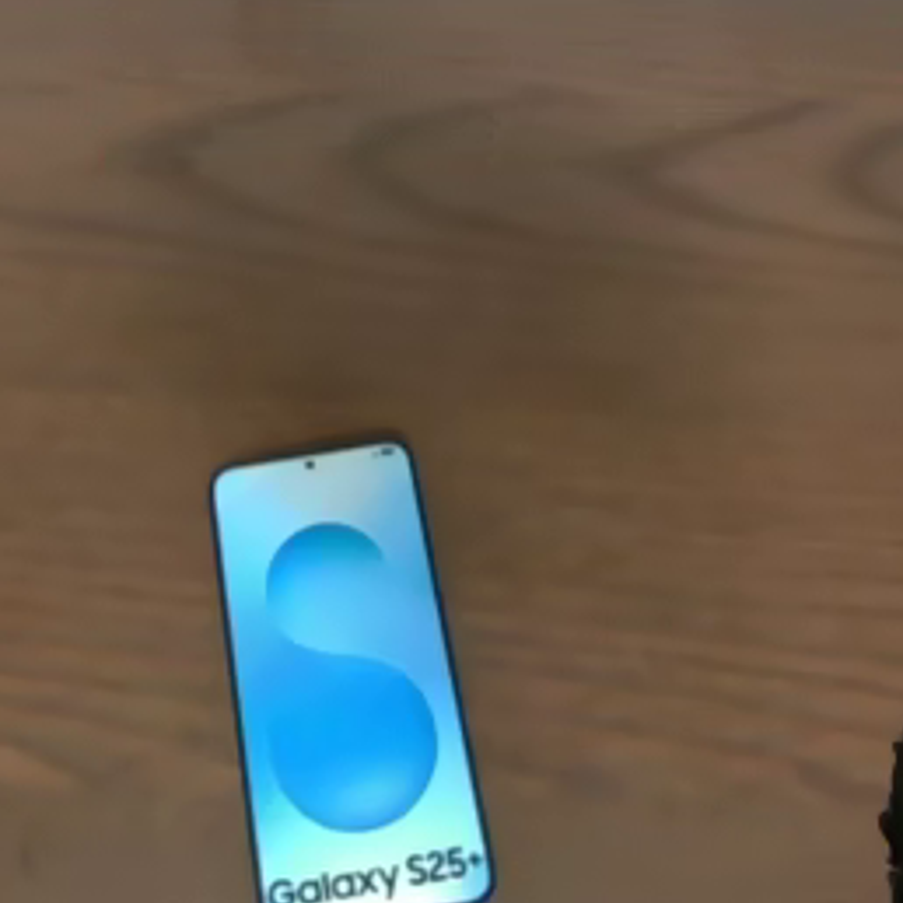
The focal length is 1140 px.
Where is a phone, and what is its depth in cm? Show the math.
Location: (369, 841)
Opposite edges: (236, 704), (453, 665)
Span in the image = √((453 - 236)² + (704 - 665)²) = 220 px
True span ≈ 7.4 cm
Depth = focal length · true span / span in the image = 1140 · 7.4 / 220 = 38.3 cm
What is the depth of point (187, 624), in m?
0.40
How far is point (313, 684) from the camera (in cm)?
38.2
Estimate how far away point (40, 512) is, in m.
0.41
